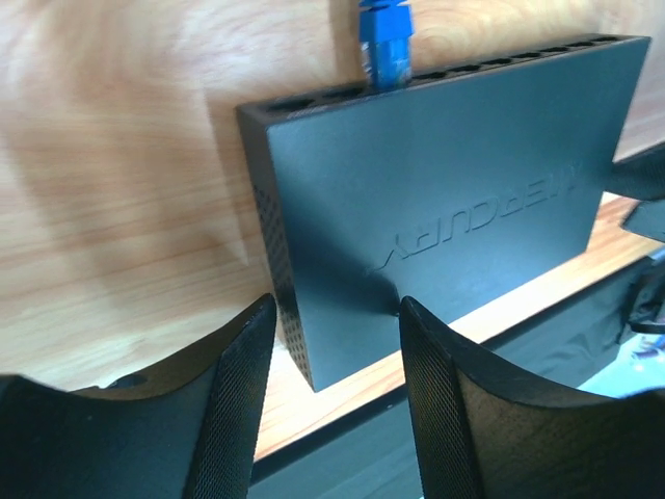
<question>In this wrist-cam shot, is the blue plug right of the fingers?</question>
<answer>Yes</answer>
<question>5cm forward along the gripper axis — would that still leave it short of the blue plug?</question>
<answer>No</answer>
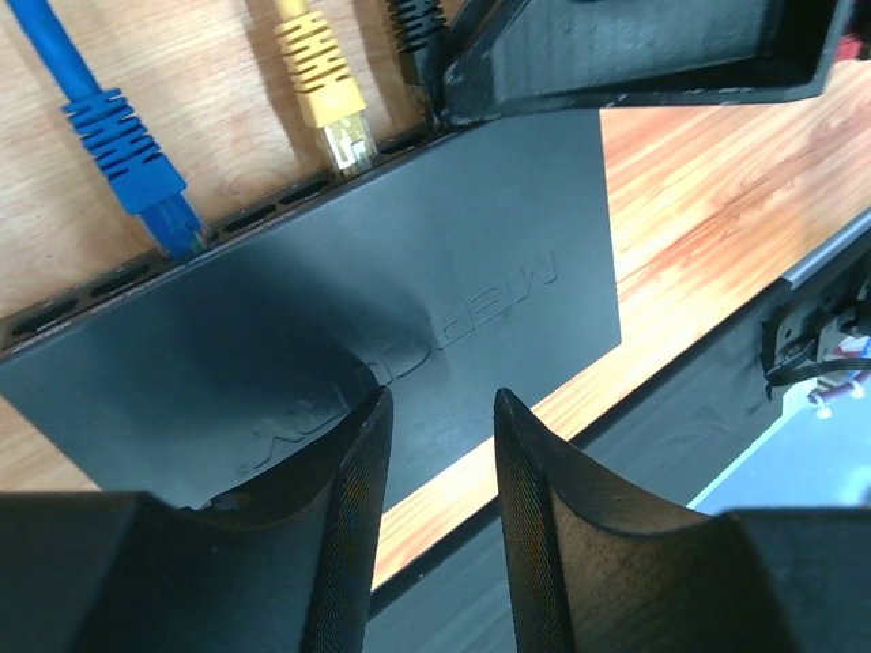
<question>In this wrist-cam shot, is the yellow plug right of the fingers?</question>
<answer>No</answer>
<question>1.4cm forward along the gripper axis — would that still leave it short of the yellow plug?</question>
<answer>Yes</answer>
